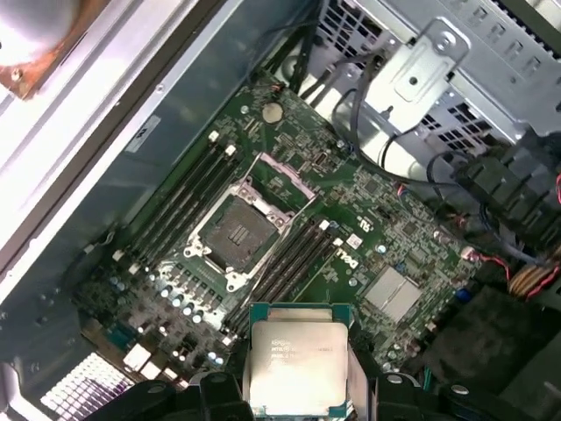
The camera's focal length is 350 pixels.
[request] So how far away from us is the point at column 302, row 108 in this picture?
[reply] Approx. 346 millimeters
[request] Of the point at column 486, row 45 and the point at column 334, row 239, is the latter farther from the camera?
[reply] Yes
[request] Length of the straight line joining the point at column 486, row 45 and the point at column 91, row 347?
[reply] Approx. 421 millimeters
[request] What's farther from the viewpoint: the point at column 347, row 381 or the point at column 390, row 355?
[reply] The point at column 390, row 355
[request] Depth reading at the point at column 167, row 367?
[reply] Approx. 343 millimeters
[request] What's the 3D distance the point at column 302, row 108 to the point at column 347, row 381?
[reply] Approx. 265 millimeters
